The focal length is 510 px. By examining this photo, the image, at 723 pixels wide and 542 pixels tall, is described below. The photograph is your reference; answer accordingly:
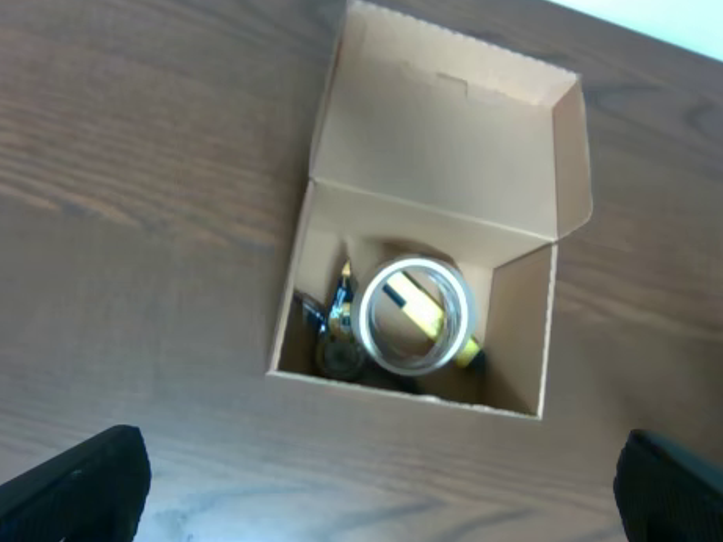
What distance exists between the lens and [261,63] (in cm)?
46.9

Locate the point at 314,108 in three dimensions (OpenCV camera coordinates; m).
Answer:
(-0.043, -0.149, 0.471)

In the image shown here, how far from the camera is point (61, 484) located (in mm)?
72

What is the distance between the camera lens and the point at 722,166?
1.858ft

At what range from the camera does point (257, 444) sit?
0.401m

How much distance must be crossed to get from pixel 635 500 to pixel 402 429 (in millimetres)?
354

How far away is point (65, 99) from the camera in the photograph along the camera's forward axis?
424 mm

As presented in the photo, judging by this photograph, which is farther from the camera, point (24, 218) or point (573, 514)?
point (573, 514)

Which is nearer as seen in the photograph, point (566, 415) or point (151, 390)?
point (151, 390)

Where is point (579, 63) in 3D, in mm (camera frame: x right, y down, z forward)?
(240, -229, 551)

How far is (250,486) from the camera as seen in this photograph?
0.394 m

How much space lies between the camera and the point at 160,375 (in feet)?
1.302

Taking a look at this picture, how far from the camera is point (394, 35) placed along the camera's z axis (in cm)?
39.4

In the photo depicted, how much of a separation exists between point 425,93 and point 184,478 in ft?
1.153

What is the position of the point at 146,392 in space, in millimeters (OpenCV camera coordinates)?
(-164, 93, 392)

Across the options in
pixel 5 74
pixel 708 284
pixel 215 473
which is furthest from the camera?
pixel 708 284

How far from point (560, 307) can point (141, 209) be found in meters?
0.385

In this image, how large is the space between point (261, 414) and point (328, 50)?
337 millimetres

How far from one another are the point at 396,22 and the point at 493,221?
0.553ft

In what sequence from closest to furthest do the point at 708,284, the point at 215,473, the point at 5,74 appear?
1. the point at 215,473
2. the point at 5,74
3. the point at 708,284

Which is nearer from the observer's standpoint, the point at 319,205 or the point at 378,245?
the point at 319,205

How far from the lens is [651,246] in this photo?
52.2 centimetres

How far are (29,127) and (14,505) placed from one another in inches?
17.23
